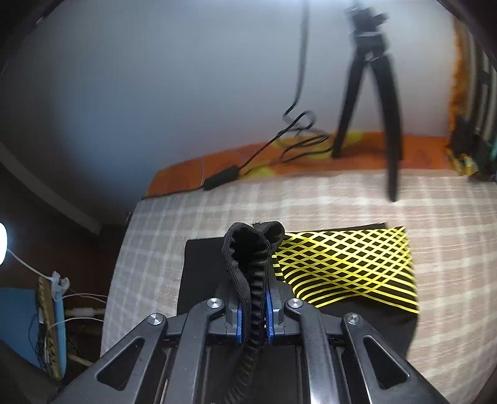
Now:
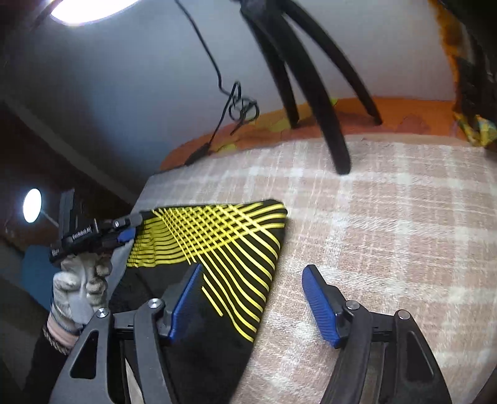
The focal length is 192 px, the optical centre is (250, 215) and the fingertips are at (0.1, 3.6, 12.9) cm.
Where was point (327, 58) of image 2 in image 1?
[376, 99]
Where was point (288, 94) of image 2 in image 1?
[343, 127]
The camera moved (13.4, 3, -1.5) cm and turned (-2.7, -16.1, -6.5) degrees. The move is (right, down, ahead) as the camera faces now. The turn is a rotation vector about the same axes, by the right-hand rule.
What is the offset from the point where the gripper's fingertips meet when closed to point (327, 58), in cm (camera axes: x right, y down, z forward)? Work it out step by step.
Same point in image 1: (376, 99)
Lens distortion: too large to triangulate
Estimated depth ≈ 14.5 cm
Right of the camera ≈ 8.5 cm
Down from the camera ≈ -17.3 cm
Offset = (right, down, depth) - fingertips = (8.5, -17.3, 14.5) - (0.1, 3.6, 12.9) = (8.4, -20.9, 1.6) cm
If I closed now, would that point be between the fingertips? no
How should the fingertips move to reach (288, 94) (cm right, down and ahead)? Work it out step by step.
Same point in image 1: (343, 127)
Lens distortion: too large to triangulate
Estimated depth ≈ 16.9 cm
Right of the camera ≈ 4.0 cm
Down from the camera ≈ -12.7 cm
Offset = (right, down, depth) - fingertips = (4.0, -12.7, 16.9) - (0.1, 3.6, 12.9) = (3.9, -16.3, 4.0) cm
If I closed now, would that point be between the fingertips? no
